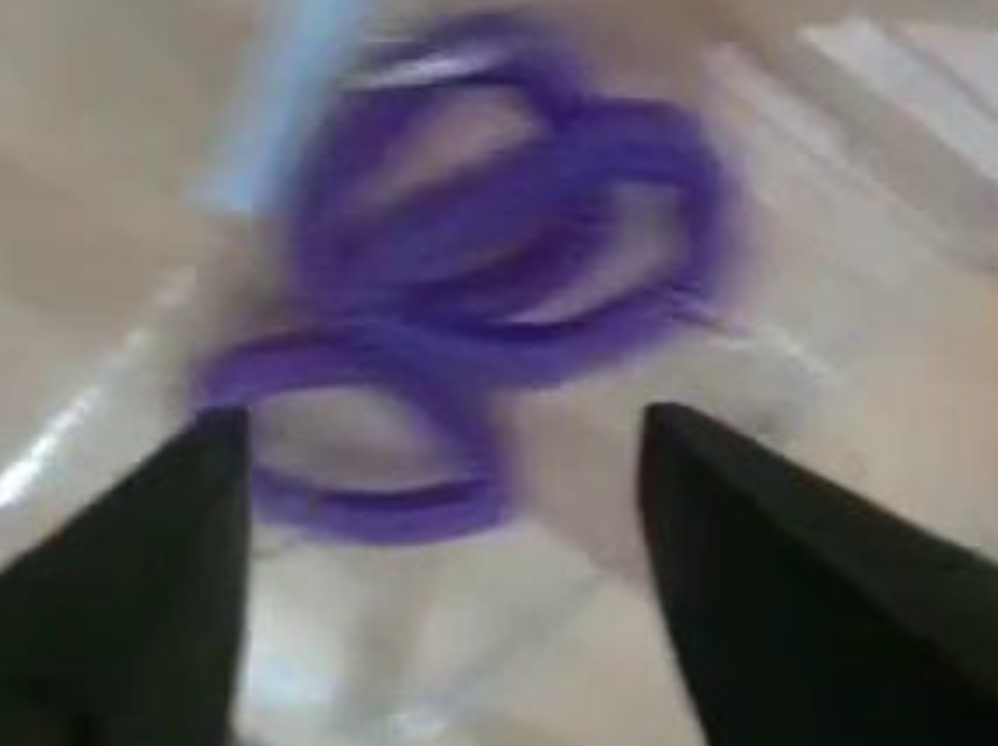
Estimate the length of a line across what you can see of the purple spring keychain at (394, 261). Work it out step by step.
True size: about 4.9 cm
Opposite edges: (296, 198), (575, 378)
Size in pixels = sqrt((575 - 296)^2 + (378 - 198)^2) = 332 px
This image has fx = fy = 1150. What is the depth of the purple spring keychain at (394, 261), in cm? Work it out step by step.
Distance = focal length * true size / size in pixels = 1150 * 4.9 / 332 = 17.0 cm
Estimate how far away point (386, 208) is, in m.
0.164
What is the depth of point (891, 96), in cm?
15.0
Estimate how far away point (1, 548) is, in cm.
23.5
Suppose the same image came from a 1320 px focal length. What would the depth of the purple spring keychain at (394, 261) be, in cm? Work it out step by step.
Distance = focal length * true size / size in pixels = 1320 * 4.9 / 332 = 19.5 cm
